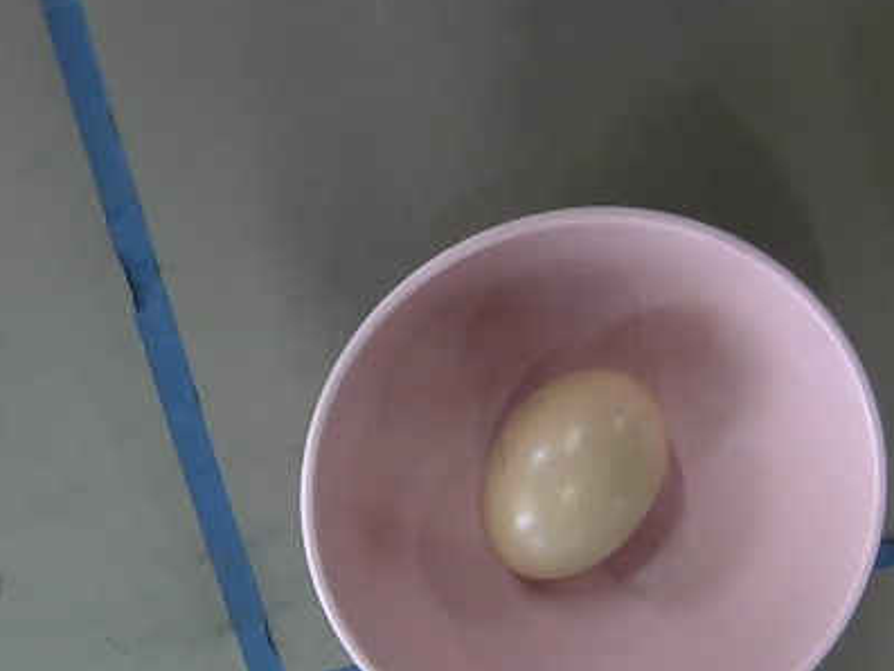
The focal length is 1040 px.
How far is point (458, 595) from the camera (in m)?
0.279
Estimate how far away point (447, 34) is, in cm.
26.8
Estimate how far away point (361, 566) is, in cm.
25.4
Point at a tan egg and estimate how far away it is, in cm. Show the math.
Location: (577, 462)
Edges: (495, 550), (651, 394)
Size in pixels = sqrt((651 - 495)^2 + (550 - 394)^2) = 221 px
Actual size ≈ 5.7 cm
Distance from the camera = focal length * actual size / size in pixels = 1040 * 5.7 / 221 = 26.8 cm
